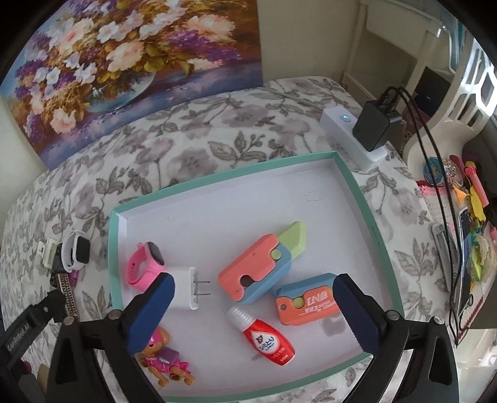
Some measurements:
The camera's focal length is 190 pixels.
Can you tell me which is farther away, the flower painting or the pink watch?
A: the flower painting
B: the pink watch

A

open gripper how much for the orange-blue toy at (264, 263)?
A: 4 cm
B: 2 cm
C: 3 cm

A

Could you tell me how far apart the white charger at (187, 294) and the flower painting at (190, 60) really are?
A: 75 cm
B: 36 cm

B

